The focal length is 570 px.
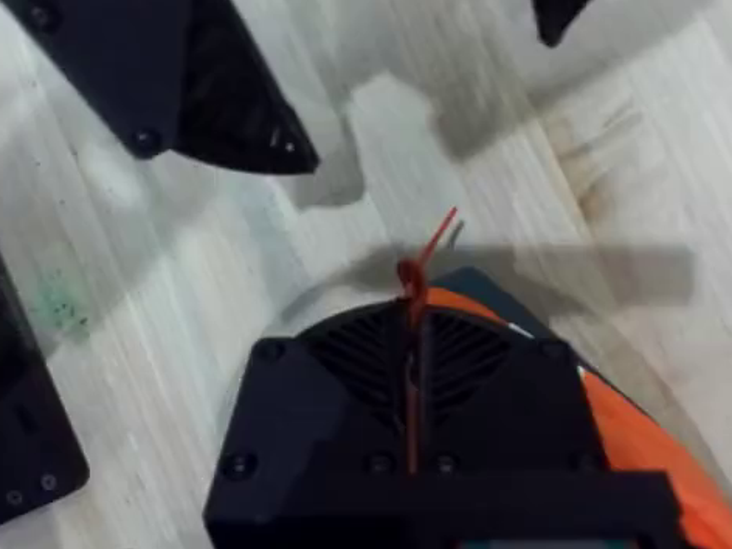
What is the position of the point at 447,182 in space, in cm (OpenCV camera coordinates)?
(4.1, -4.6, 28.2)

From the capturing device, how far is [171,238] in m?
0.30

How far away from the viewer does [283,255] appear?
0.30 m

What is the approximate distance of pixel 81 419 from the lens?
315mm

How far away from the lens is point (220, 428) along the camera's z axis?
0.993 feet

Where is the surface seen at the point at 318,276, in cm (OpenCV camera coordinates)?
(-2.4, 0.1, 29.3)

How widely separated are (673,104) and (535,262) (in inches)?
3.99

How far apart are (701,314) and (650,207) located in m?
0.06

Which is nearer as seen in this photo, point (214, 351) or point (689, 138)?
point (689, 138)

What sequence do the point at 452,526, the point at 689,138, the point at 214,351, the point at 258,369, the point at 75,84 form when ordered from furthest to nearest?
the point at 214,351
the point at 689,138
the point at 258,369
the point at 75,84
the point at 452,526

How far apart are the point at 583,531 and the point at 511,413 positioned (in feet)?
0.15

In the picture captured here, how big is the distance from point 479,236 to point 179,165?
0.16 m

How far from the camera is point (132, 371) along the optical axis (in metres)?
0.31

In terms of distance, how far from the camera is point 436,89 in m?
0.28

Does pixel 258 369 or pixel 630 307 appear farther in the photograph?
pixel 630 307

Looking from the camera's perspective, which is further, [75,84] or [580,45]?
[580,45]

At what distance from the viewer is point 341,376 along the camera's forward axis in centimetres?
16.6

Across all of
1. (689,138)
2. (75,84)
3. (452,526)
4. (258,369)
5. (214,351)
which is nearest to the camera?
(452,526)

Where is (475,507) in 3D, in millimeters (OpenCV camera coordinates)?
(20, 42, 103)

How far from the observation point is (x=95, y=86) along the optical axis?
0.14m

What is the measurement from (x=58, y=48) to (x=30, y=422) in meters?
0.24

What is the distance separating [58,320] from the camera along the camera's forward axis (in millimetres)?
316

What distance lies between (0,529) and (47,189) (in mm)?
185
